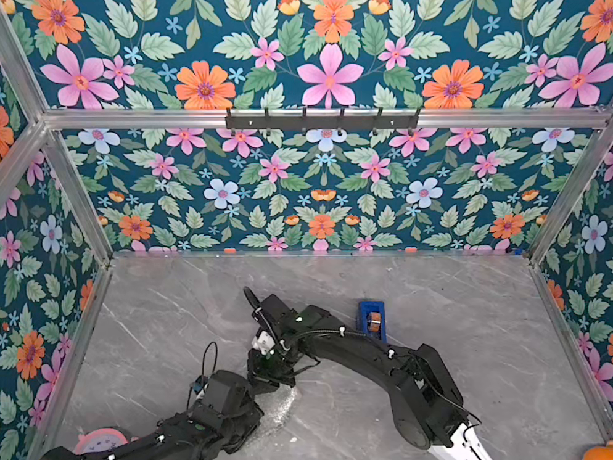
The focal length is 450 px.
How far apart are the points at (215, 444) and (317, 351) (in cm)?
21.4
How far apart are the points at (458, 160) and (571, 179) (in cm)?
27.8
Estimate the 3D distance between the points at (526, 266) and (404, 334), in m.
0.44
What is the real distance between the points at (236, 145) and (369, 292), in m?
0.48
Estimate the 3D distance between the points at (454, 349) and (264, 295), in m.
0.47
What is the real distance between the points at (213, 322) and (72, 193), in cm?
45.4
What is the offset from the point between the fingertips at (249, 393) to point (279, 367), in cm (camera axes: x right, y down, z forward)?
6.8, -7.1, -9.1
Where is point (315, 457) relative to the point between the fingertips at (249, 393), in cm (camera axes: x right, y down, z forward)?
13.7, 10.9, -7.7
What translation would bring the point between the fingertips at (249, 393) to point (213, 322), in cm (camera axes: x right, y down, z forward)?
-10.2, -14.4, 13.0
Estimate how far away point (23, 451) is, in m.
0.92
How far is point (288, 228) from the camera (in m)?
1.21
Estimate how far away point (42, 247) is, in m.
0.99
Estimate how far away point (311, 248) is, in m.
1.26
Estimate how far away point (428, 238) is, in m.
1.24
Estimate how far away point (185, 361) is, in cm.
102.4
